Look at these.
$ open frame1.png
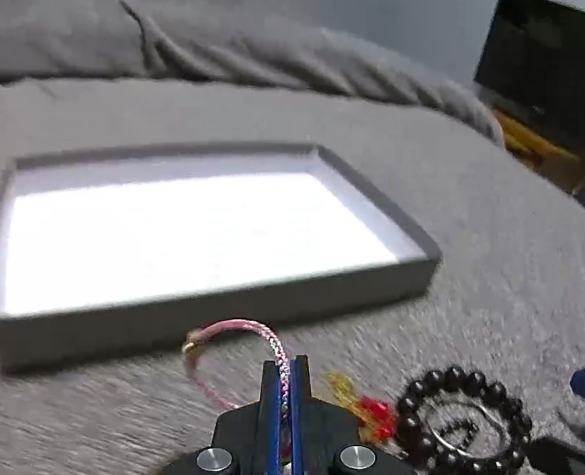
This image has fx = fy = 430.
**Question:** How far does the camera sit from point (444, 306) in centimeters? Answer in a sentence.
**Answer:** It's roughly 30.6 centimeters from the lens.

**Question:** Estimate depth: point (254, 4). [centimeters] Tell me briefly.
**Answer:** 119.0 centimeters or so.

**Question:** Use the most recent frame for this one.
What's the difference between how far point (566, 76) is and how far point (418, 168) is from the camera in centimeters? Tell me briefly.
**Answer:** Around 65.9 centimeters, I think.

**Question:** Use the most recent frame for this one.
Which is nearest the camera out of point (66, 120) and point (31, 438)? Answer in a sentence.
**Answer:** The closer one is point (31, 438).

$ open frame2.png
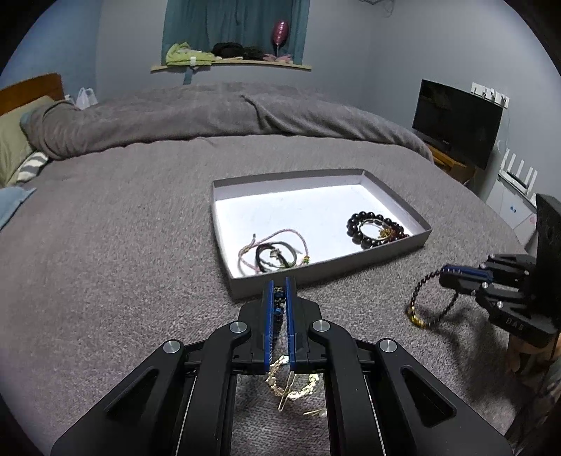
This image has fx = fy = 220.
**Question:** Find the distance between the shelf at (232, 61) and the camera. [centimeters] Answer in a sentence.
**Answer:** The depth is 158.4 centimeters.

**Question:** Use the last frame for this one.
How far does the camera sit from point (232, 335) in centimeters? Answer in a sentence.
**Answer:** It's roughly 7.4 centimeters from the lens.

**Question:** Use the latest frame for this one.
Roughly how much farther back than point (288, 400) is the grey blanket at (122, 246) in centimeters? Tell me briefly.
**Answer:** 10.9 centimeters, approximately.

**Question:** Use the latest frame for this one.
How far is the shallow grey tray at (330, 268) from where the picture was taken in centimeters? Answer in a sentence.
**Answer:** That's 21.5 centimeters.

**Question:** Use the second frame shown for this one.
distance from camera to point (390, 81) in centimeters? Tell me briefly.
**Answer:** Estimated at 159.3 centimeters.

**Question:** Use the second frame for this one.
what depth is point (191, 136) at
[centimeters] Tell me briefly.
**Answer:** About 59.1 centimeters.

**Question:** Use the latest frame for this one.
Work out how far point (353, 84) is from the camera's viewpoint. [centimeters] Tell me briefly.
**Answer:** 198.3 centimeters from the camera.

